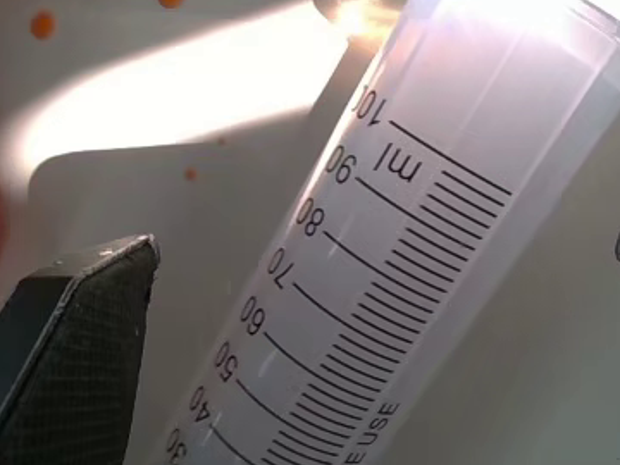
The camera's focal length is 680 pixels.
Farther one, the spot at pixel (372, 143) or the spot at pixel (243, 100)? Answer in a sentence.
Of the spot at pixel (372, 143) and the spot at pixel (243, 100), the one sitting further away is the spot at pixel (243, 100).
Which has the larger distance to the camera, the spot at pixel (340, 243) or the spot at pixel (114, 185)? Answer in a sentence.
Seen from the camera, of the spot at pixel (340, 243) and the spot at pixel (114, 185) the further one is the spot at pixel (114, 185).
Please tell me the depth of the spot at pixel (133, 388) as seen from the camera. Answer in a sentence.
Seen from the camera, the spot at pixel (133, 388) lies at a depth of 9.1 centimeters.
